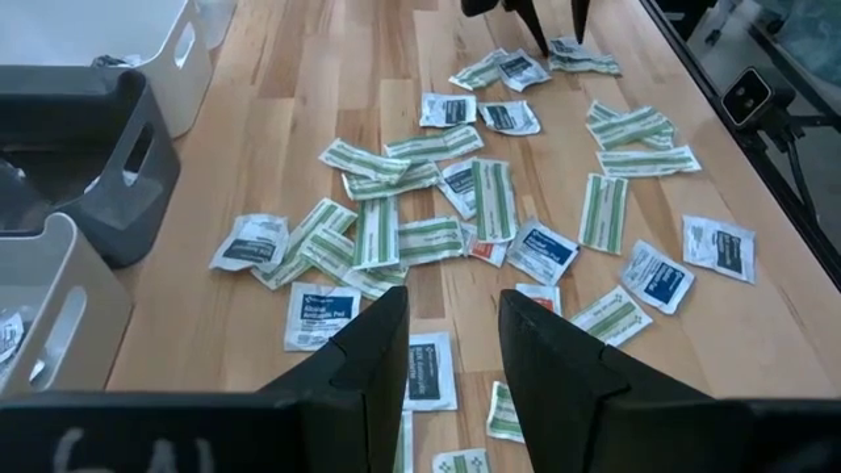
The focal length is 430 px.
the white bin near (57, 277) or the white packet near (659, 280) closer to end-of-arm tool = the white bin
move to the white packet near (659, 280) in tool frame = right 17.3 centimeters, down 8.7 centimeters, forward 20.3 centimeters
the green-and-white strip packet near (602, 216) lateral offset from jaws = right 14.2 centimeters
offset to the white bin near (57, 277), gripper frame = left 20.4 centimeters, down 3.9 centimeters, forward 10.5 centimeters
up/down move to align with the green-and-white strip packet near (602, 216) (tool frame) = down 4.9 centimeters
